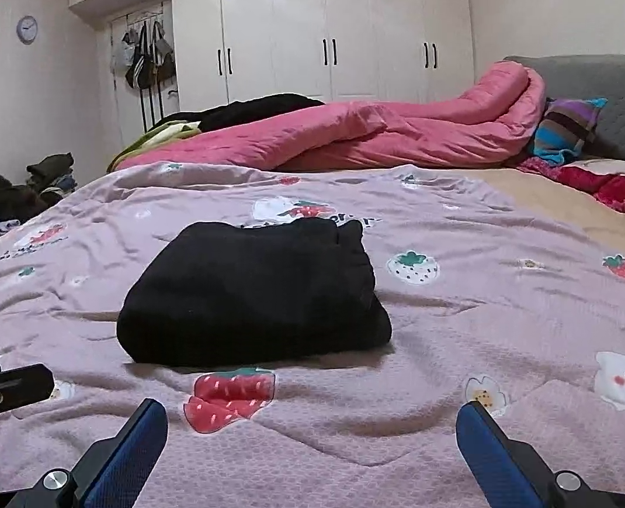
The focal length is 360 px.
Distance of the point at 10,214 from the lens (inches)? 55.9 inches
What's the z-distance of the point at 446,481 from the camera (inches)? 5.2 inches
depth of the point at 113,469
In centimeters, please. 6.4 centimeters
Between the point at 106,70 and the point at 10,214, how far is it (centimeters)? 220.6 centimeters
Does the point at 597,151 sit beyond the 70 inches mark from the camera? No
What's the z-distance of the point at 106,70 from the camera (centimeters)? 283.1 centimeters
